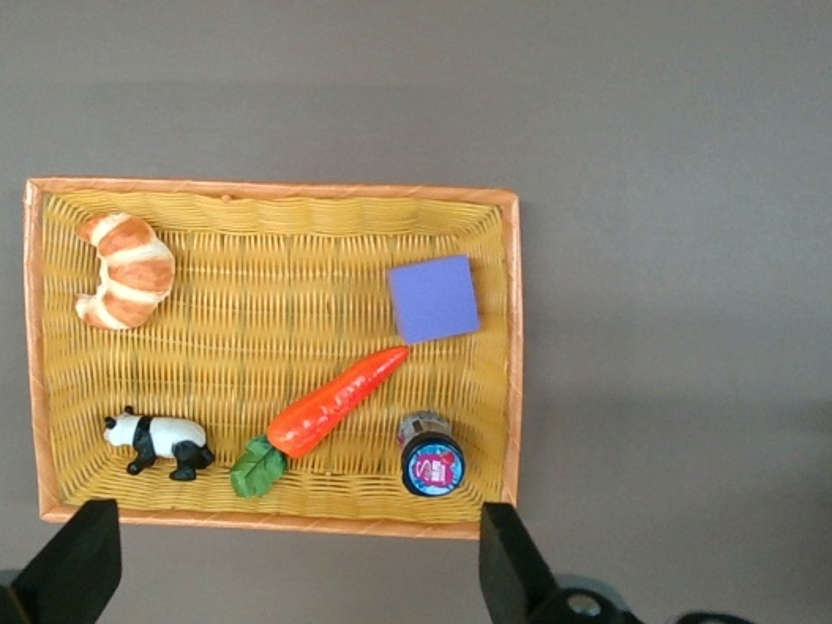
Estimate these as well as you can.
(1) State the lateral offset of the croissant with respect to the gripper tips. Give it in mm.
Solution: left 157mm
(2) Give the distance from the end effector fingertips to the basket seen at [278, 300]. Give it in mm.
Solution: 393mm
(3) Give the along-axis distance from the fingertip plane to the croissant. Give it in mm.
Solution: 343mm
(4) wrist camera vertical offset from the tool axis to the croissant
Give it in mm.
Solution: up 71mm
